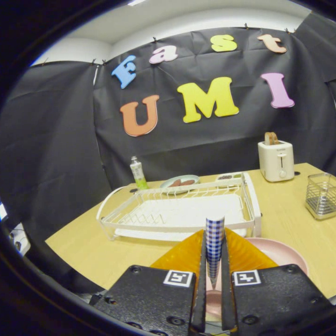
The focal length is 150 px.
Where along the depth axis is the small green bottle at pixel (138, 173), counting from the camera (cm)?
Somewhere near 77.4cm.

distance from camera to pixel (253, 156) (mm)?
Close to 772mm.

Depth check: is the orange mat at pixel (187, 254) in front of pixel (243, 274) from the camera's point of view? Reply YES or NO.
NO

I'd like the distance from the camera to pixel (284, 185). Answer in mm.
Roughly 441mm from the viewpoint.

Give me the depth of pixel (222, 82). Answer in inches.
Depth: 29.4in.

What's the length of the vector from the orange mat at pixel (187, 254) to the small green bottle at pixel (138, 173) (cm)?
approx 70.2cm

